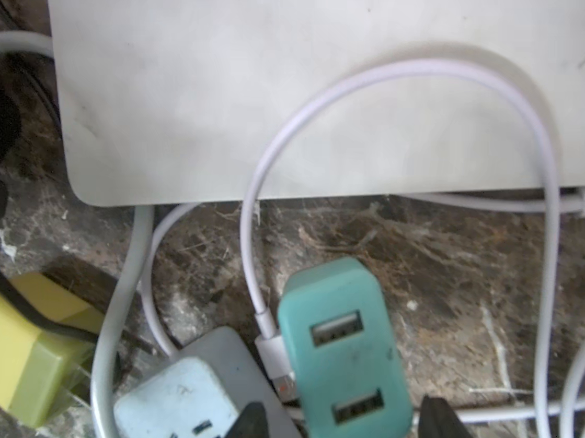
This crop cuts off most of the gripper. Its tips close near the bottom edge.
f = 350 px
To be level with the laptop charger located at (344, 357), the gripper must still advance 0.4 inches.
